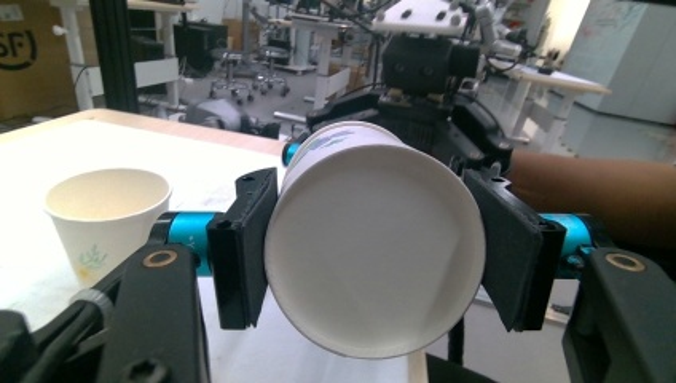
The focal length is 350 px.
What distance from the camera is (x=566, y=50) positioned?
13.496ft

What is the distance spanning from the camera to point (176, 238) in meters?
0.082

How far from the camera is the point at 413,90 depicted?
0.223 metres

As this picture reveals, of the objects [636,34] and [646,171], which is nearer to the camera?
[646,171]

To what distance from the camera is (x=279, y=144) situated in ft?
1.900

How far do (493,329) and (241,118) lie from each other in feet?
5.246

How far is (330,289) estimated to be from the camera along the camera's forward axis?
0.081 m

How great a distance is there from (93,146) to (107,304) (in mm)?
492

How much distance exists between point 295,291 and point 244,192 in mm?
29

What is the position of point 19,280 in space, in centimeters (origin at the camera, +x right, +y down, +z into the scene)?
(-23.0, 6.4, 24.9)

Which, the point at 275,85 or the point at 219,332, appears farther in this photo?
the point at 275,85

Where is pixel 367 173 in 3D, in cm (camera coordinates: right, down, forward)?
(0.7, -0.4, 8.1)

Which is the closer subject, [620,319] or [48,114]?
[620,319]

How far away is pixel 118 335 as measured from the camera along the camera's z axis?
50 mm

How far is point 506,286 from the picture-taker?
8.2 centimetres

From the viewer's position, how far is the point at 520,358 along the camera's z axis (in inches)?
39.69

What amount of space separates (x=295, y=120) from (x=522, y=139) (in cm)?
215.9

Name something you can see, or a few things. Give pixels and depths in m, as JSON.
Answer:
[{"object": "cup", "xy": [375, 257], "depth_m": 0.081}]
